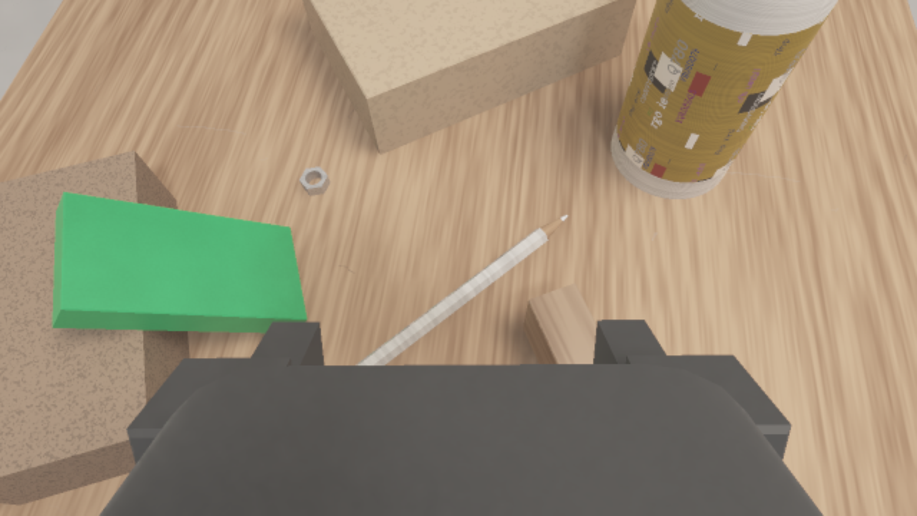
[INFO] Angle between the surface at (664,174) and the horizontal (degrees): 90 deg
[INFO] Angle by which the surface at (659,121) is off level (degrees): 90 deg
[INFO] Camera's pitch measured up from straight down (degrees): 27 deg
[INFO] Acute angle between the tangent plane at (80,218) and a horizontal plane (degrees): 42 deg
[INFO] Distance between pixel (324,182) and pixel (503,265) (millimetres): 103 mm
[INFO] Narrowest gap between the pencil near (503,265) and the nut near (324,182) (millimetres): 88 mm
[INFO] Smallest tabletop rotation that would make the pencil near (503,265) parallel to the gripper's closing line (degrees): 39 deg
